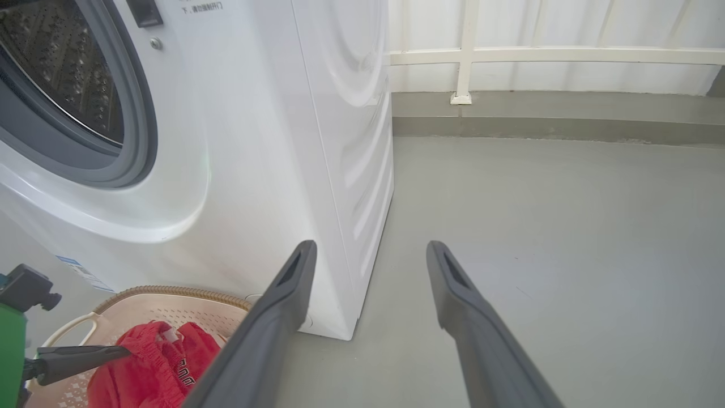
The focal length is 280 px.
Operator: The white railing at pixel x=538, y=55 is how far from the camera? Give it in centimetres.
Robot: I'd say 79.1 cm.
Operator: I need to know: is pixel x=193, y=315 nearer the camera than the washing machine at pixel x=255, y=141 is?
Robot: No
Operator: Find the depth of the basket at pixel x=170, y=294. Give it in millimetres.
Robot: Around 391 mm.
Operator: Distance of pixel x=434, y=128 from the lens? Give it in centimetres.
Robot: Estimated at 90.8 cm.
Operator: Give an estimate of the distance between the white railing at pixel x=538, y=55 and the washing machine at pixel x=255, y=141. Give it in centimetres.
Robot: roughly 92.8 cm
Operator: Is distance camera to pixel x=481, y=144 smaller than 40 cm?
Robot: No
